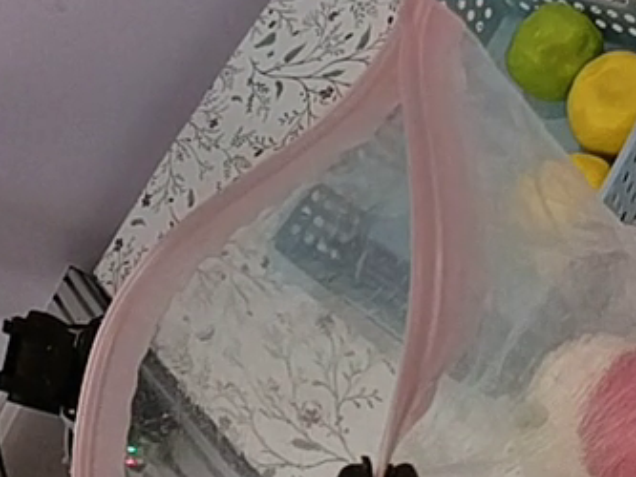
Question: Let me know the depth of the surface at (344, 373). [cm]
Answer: Roughly 49 centimetres.

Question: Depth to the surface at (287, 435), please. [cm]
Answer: 50 centimetres from the camera.

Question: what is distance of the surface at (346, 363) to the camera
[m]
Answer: About 0.50 metres.

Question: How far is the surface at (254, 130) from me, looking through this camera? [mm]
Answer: 680 millimetres from the camera.

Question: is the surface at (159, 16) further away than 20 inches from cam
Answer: yes

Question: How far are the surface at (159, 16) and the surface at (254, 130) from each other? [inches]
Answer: 8 inches or so.

